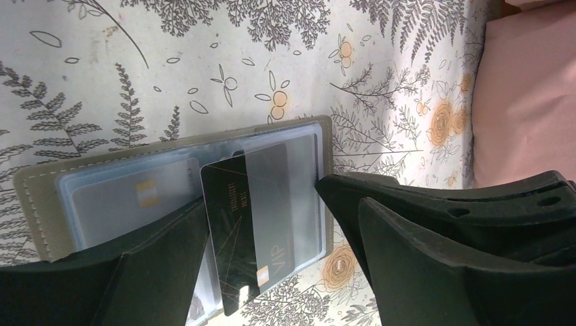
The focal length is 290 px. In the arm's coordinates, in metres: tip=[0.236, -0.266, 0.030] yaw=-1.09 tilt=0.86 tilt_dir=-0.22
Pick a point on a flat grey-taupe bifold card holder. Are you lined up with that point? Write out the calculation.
Flat grey-taupe bifold card holder: pixel (34, 204)
Where the gripper would land if lowered vertically: (267, 193)
Gap right in the image: about -0.098 m
Gap up in the image: about 0.014 m (measured in the arm's xy plane; from this camera angle, the point appears below the landing spot)
Image right, in the arm's axes = (cos(yaw), sin(yaw)) = (cos(-1.09), sin(-1.09)) = (0.462, -0.887)
Image up, in the arm's axes = (-sin(yaw), cos(yaw)) = (0.887, 0.462)
Move = gap right * image right + gap up * image up = -0.098 * (0.462, -0.887) + 0.014 * (0.887, 0.462) = (-0.033, 0.093) m
Target = tip + move = (0.236, -0.266) + (-0.033, 0.093) = (0.203, -0.173) m
Distance to move = sqrt((-0.033)^2 + 0.093^2) = 0.099 m
Lined up (within 0.02 m)? 0.099 >= 0.02, so no
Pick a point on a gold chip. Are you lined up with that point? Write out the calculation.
Gold chip: pixel (147, 193)
Where the gripper would land if lowered vertically: (267, 193)
Gap right in the image: about -0.060 m
Gap up in the image: about 0.011 m
Image right, in the arm's axes = (cos(yaw), sin(yaw)) = (cos(-1.09), sin(-1.09)) = (0.462, -0.887)
Image up, in the arm's axes = (-sin(yaw), cos(yaw)) = (0.887, 0.462)
Move = gap right * image right + gap up * image up = -0.060 * (0.462, -0.887) + 0.011 * (0.887, 0.462) = (-0.018, 0.058) m
Target = tip + move = (0.236, -0.266) + (-0.018, 0.058) = (0.218, -0.208) m
Distance to move = sqrt((-0.018)^2 + 0.058^2) = 0.061 m
Lined up (within 0.02 m)? 0.061 >= 0.02, so no
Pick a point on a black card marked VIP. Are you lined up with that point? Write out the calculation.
Black card marked VIP: pixel (231, 225)
Where the gripper would land if lowered vertically: (267, 193)
Gap right in the image: about -0.023 m
Gap up in the image: about -0.012 m
Image right, in the arm's axes = (cos(yaw), sin(yaw)) = (cos(-1.09), sin(-1.09)) = (0.462, -0.887)
Image up, in the arm's axes = (-sin(yaw), cos(yaw)) = (0.887, 0.462)
Move = gap right * image right + gap up * image up = -0.023 * (0.462, -0.887) + (-0.012) * (0.887, 0.462) = (-0.021, 0.015) m
Target = tip + move = (0.236, -0.266) + (-0.021, 0.015) = (0.215, -0.251) m
Distance to move = sqrt((-0.021)^2 + 0.015^2) = 0.026 m
Lined up (within 0.02 m)? 0.026 >= 0.02, so no
